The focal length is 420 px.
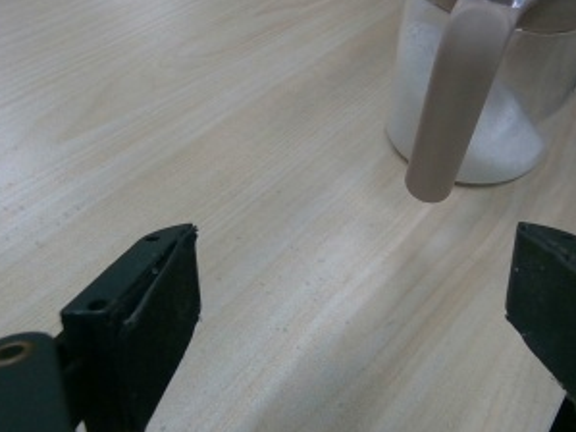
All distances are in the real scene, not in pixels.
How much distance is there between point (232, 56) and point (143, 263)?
0.22 metres

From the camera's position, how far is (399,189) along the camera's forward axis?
0.626ft

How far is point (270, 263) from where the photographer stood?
0.17 metres

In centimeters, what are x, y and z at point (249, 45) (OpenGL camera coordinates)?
(-2.4, 10.9, -27.1)

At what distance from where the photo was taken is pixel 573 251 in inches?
2.99

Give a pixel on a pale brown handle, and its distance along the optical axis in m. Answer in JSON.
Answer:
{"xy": [457, 95], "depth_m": 0.122}

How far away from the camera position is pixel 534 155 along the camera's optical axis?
183 millimetres

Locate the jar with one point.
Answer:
(492, 101)

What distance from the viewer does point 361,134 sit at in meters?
0.21

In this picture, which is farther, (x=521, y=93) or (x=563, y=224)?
(x=563, y=224)

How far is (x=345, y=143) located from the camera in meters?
0.21

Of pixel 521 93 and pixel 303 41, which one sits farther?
pixel 303 41

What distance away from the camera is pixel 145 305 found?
0.236 ft

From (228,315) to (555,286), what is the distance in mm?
111

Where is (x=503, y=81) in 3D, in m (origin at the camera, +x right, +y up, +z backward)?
(0.078, 0.048, -0.144)

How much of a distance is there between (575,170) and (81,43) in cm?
29.9

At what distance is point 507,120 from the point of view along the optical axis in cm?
15.8

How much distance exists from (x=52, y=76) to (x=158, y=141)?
0.09 meters

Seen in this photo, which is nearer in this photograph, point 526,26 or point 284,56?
point 526,26
